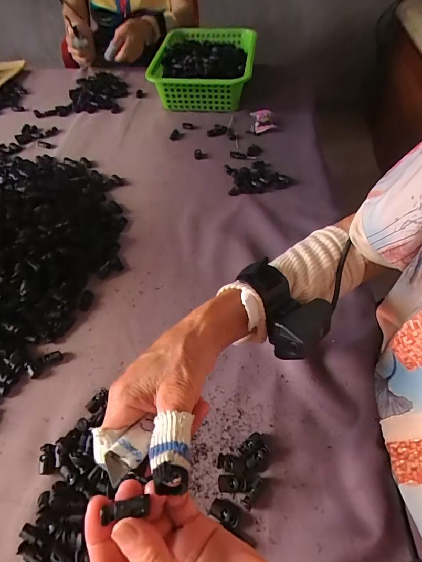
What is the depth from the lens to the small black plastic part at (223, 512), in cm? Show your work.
Opposite edges: (211, 504), (240, 521)
True span across the view ≈ 3.1 cm
Span in the image = √((240 - 211)² + (521 - 504)²) = 34 px
Focal length ≈ 320 px
Depth = focal length · true span / span in the image = 320 · 3.1 / 34 = 29.2 cm
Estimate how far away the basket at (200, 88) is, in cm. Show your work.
Opposite edges: (145, 70), (252, 70)
True span across the view ≈ 25.1 cm
Span in the image = 252 - 145 = 107 px
Depth = focal length · true span / span in the image = 320 · 25.1 / 107 = 75.1 cm
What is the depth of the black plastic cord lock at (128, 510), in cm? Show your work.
Opposite edges: (101, 515), (150, 504)
True span across the view ≈ 2.9 cm
Span in the image = √((150 - 101)² + (515 - 504)²) = 50 px
Depth = focal length · true span / span in the image = 320 · 2.9 / 50 = 18.6 cm
